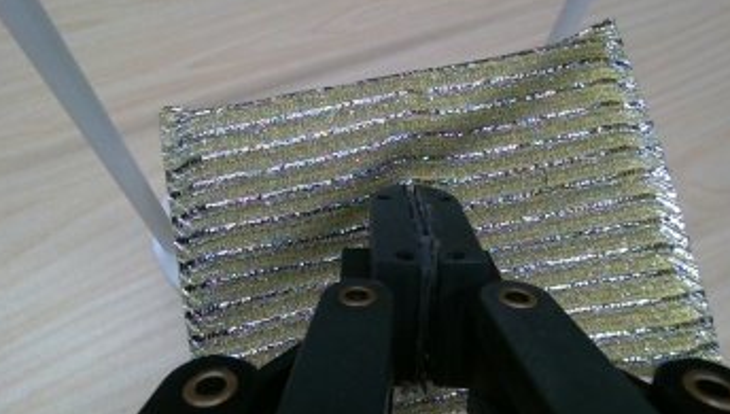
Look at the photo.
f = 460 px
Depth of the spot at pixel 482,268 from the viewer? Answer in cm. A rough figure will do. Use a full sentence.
Along the camera's viewing axis, the spot at pixel 482,268 is 8 cm out.
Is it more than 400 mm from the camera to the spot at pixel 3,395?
No
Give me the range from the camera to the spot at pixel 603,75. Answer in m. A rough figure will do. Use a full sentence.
The depth of the spot at pixel 603,75 is 0.14 m.
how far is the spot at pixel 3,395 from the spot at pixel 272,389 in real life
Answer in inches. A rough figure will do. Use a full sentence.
distance from the spot at pixel 272,389 to the spot at pixel 3,395 is roughly 6 in
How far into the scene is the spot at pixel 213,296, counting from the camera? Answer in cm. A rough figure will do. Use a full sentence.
The distance between the lens and the spot at pixel 213,296 is 12 cm.
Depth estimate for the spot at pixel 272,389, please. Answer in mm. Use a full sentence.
Measured from the camera, the spot at pixel 272,389 is 65 mm away.
